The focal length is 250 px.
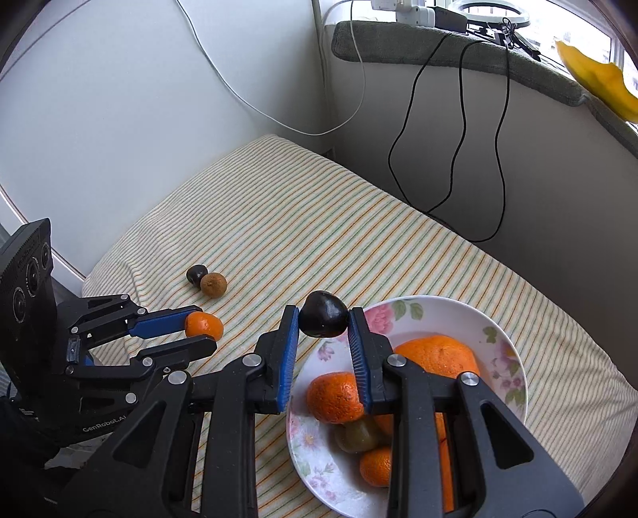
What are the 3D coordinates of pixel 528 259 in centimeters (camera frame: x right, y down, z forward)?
(37.5, 1.5, 32.0)

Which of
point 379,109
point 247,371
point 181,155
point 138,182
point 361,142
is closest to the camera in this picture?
point 247,371

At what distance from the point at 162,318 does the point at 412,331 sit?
0.608 ft

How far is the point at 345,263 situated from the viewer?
240 millimetres

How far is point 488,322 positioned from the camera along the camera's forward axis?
0.493 ft

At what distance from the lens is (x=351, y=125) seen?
1.497 ft

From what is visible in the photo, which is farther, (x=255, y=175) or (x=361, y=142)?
(x=361, y=142)

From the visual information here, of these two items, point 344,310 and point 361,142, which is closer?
point 344,310

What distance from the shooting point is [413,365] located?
0.242 ft

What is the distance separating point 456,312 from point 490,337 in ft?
0.121

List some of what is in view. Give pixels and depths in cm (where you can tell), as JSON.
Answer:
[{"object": "green kiwi", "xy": [359, 437], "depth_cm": 12.0}, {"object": "small mandarin", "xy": [375, 467]}, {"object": "flowered plate", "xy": [499, 339], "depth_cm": 14.2}]

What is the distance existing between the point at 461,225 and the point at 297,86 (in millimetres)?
422

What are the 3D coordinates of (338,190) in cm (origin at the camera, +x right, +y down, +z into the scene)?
(2.3, -7.6, 29.9)

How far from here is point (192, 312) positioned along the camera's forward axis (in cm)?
15.1

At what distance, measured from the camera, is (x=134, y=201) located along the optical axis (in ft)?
1.055

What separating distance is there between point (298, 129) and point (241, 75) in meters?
0.181

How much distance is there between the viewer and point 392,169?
44.8 cm

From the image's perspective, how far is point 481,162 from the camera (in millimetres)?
294
